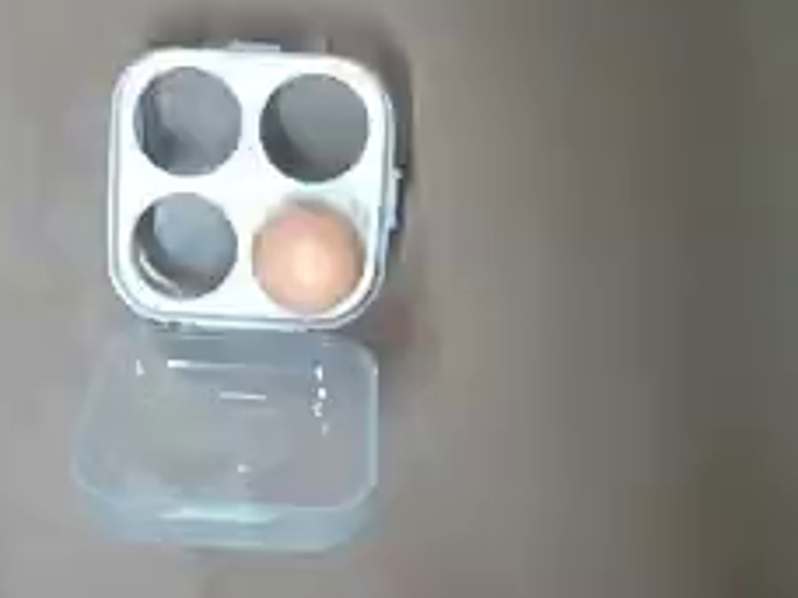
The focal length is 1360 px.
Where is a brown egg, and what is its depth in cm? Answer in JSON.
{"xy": [302, 250], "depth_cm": 49.7}
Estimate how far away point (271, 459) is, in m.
0.47
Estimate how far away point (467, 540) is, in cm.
57.0
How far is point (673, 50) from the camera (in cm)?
51.5
